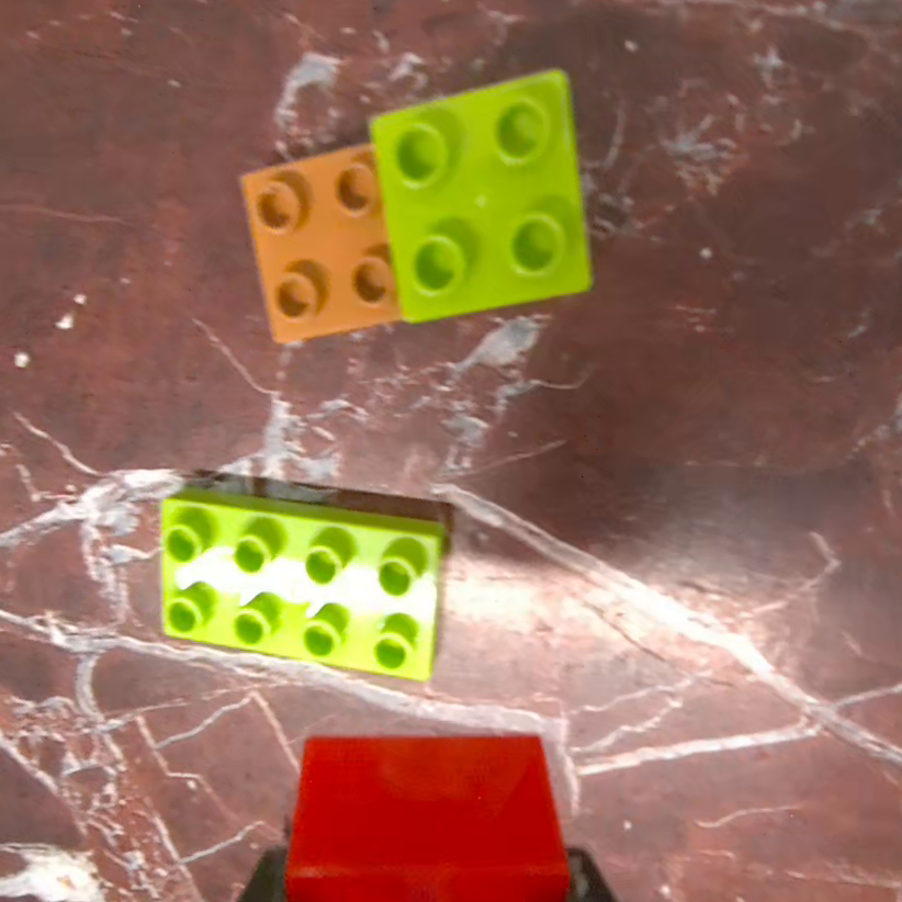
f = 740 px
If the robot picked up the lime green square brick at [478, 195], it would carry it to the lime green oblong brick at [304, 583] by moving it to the left in the frame.
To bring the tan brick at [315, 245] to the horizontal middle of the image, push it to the right.
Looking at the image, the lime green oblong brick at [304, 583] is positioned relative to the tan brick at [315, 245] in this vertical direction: down.
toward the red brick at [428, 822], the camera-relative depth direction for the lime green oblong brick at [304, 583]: closer
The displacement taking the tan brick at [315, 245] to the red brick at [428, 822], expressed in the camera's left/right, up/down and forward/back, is 2.2 cm to the right, 7.9 cm down and 6.2 cm back.
